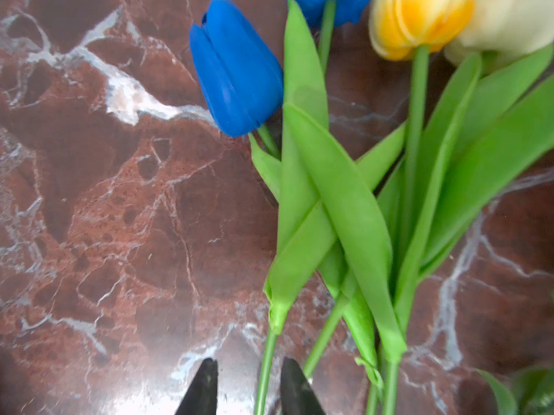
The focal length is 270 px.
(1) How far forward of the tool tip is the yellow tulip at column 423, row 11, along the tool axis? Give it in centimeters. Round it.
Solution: Roughly 5 cm
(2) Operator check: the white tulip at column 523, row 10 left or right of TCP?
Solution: Right
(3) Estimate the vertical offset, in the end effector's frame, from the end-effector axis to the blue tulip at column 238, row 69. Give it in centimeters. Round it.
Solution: 9 cm up
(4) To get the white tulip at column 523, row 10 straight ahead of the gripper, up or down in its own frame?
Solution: Up
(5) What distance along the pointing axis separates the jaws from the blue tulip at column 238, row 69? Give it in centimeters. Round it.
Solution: Roughly 5 cm
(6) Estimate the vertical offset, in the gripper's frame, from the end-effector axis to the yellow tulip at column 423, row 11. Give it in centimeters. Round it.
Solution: 11 cm up
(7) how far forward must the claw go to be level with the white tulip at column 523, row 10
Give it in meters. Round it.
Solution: Roughly 0.05 m
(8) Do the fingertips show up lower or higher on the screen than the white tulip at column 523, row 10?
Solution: Lower
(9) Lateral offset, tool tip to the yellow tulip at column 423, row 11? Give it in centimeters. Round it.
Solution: 6 cm to the right
